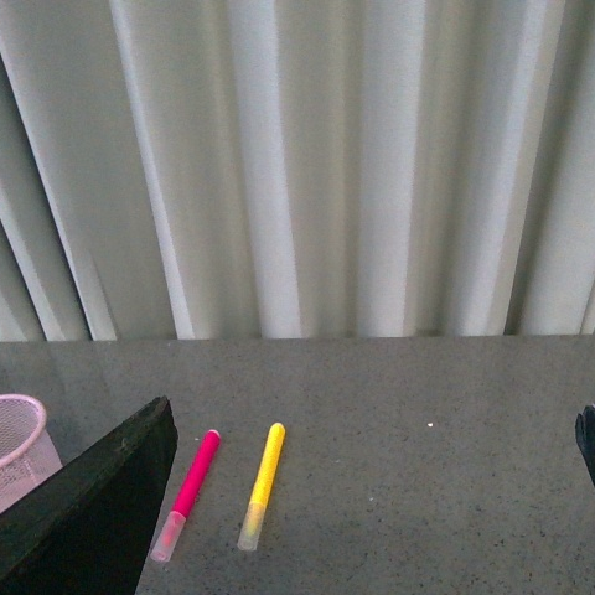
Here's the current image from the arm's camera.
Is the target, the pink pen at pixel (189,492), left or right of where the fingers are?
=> left
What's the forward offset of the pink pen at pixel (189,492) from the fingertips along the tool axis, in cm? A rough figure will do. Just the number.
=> 21
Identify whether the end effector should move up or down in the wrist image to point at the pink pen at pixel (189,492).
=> down
